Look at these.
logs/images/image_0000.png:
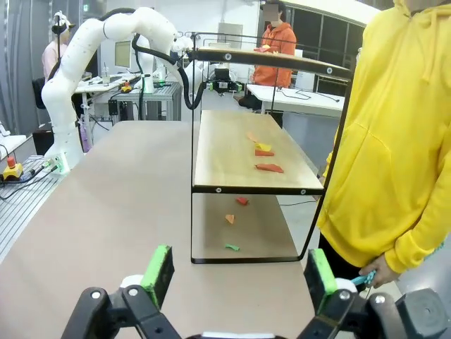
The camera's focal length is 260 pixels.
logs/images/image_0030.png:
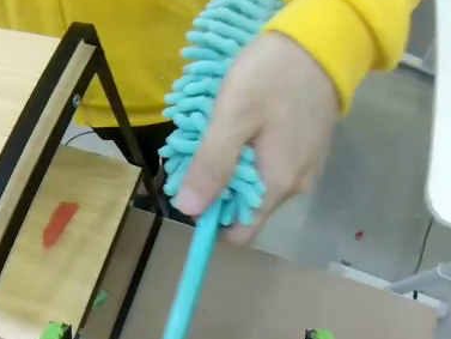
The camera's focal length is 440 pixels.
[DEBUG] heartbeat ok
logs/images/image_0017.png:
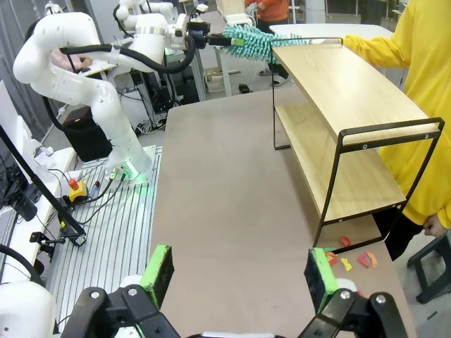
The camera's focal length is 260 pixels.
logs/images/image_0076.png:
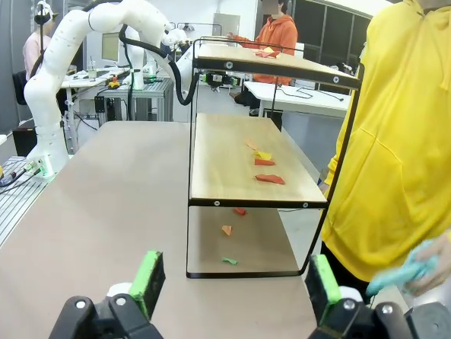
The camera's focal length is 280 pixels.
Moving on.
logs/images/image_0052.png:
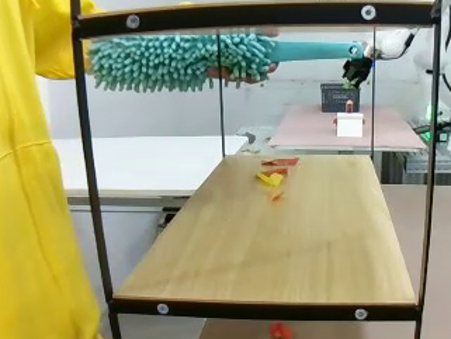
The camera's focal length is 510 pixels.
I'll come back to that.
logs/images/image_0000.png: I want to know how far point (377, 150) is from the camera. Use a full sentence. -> The camera is separated from point (377, 150) by 0.431 m.
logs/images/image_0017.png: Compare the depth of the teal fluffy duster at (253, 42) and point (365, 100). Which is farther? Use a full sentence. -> From the camera's viewpoint, the farther of the teal fluffy duster at (253, 42) and point (365, 100) is the teal fluffy duster at (253, 42).
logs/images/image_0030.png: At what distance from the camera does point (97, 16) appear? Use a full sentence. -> From where the picture was taken, point (97, 16) is about 0.432 m away.
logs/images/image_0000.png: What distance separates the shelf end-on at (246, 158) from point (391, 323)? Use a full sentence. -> From the shelf end-on at (246, 158) to point (391, 323) it is 0.350 m.
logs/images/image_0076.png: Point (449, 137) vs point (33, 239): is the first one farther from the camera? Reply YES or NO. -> NO
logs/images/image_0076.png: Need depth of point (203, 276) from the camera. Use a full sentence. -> Measured from the camera, point (203, 276) is 0.429 m away.
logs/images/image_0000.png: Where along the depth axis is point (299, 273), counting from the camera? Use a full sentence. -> From where the picture was taken, point (299, 273) is about 0.388 m away.
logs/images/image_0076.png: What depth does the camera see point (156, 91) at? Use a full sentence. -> Relative to the camera, point (156, 91) sits at a depth of 2.115 m.
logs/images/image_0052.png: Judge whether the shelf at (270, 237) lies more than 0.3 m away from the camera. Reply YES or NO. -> YES
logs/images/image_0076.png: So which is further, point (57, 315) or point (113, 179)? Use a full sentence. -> Out of point (57, 315) and point (113, 179), the one further from the camera is point (113, 179).
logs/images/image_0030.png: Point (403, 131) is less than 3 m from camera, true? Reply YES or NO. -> YES
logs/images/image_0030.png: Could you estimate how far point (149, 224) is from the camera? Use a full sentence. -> From the lens, point (149, 224) is about 0.551 m away.
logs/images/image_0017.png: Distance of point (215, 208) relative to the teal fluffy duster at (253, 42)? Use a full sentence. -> Going straight from the teal fluffy duster at (253, 42) to point (215, 208) covers 0.484 m.
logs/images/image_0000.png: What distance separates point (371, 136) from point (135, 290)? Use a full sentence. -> The direct distance between point (371, 136) and point (135, 290) works out to 0.497 m.
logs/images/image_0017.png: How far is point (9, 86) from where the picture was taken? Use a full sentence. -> Measured from the camera, point (9, 86) is 2.209 m away.
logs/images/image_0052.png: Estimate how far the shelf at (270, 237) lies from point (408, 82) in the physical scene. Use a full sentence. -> The distance of point (408, 82) from the shelf at (270, 237) is about 2.871 m.
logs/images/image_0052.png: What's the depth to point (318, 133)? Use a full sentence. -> The camera's distance to point (318, 133) comes out to 2.032 m.
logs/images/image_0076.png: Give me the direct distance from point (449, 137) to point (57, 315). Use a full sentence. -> From point (449, 137) to point (57, 315) it is 0.706 m.
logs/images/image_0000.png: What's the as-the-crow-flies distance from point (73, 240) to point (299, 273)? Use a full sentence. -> Going straight from point (73, 240) to point (299, 273) covers 0.466 m.
